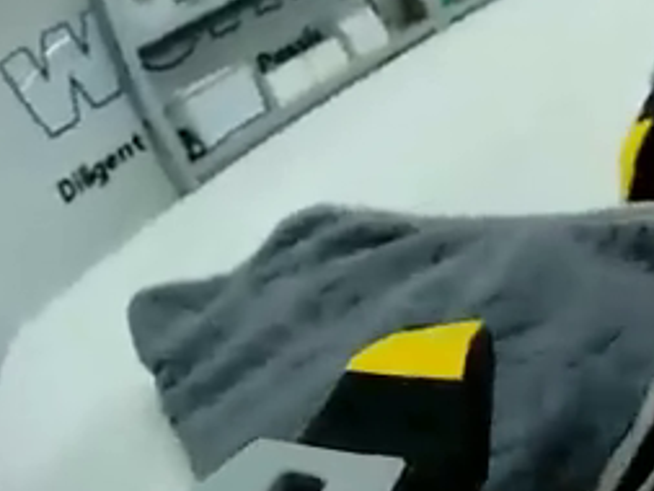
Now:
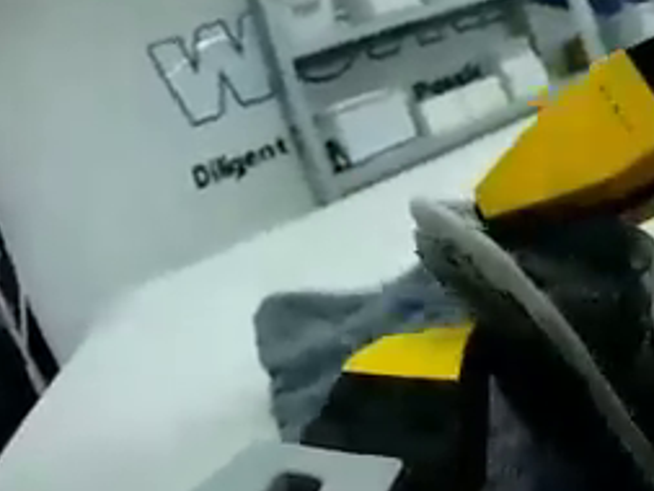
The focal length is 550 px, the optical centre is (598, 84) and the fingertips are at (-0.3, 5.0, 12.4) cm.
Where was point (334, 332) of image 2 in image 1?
[201, 318]
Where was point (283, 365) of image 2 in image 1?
[163, 358]
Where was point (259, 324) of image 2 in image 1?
[132, 321]
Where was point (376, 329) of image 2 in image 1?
[244, 312]
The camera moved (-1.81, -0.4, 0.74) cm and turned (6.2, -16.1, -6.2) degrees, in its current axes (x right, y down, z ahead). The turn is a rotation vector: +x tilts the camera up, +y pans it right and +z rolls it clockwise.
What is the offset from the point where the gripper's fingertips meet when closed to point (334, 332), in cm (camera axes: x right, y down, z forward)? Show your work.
Match in image 1: (201, 318)
Lens distortion: too large to triangulate
Estimated depth ≈ 26.1 cm
Right of the camera ≈ -14.9 cm
Down from the camera ≈ 14.0 cm
Offset = (right, down, depth) - fingertips = (-14.9, 14.0, 26.1) - (-0.3, 5.0, 12.4) = (-14.6, 9.0, 13.7) cm
Would the fingertips close on that exact spot? no
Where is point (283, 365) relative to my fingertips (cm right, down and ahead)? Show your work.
Match in image 1: (163, 358)
Lens distortion: too large to triangulate
Estimated depth ≈ 23.0 cm
Right of the camera ≈ -16.9 cm
Down from the camera ≈ 15.1 cm
Offset = (right, down, depth) - fingertips = (-16.9, 15.1, 23.0) - (-0.3, 5.0, 12.4) = (-16.6, 10.1, 10.6) cm
Would the fingertips close on that exact spot? no
